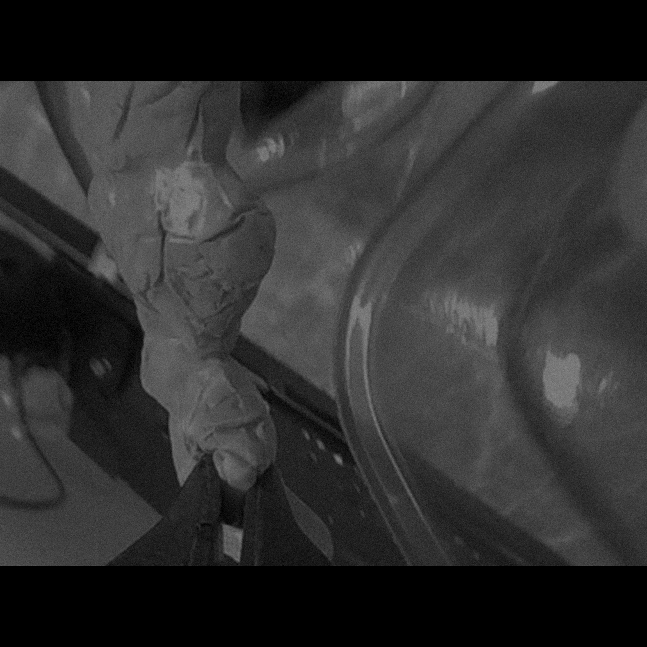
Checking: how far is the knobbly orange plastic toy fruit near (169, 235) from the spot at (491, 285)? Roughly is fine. 0.23 m
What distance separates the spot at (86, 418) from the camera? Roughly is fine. 0.51 m
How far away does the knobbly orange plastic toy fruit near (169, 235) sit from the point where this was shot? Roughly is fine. 0.12 m
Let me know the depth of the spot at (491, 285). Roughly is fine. 0.33 m
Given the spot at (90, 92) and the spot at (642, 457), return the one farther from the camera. the spot at (642, 457)
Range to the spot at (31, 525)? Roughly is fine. 0.57 m
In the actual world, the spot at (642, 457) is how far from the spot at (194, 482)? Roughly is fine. 0.23 m
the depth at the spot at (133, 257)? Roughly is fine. 0.13 m
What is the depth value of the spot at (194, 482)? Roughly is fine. 0.12 m
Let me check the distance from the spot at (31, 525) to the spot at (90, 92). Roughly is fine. 0.54 m
